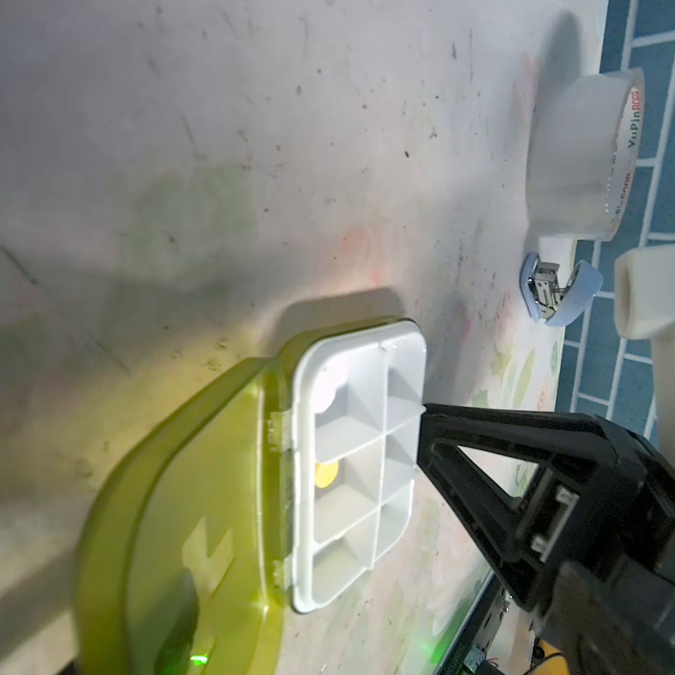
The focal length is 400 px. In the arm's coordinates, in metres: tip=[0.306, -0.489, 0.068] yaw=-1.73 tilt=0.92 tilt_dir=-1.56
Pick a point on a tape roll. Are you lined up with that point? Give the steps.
Tape roll: at (590, 125)
Where the gripper would land if lowered vertically: (284, 510)
Error right in the image ≈ 0.215 m
Error up in the image ≈ 0.114 m
Image right, in the arm's axes = (cos(yaw), sin(yaw)) = (cos(-1.73), sin(-1.73)) = (-0.159, -0.987)
Image up, in the arm's axes = (-sin(yaw), cos(yaw)) = (0.987, -0.159)
Move = error right * image right + error up * image up = 0.215 * (-0.159, -0.987) + 0.114 * (0.987, -0.159) = (0.078, -0.230) m
Goal = tip + move = (0.306, -0.489) + (0.078, -0.230) = (0.384, -0.719) m
Length of the move = sqrt(0.078^2 + (-0.230)^2) = 0.243 m
Lined up (within 0.02 m)? 0.243 >= 0.02, so no
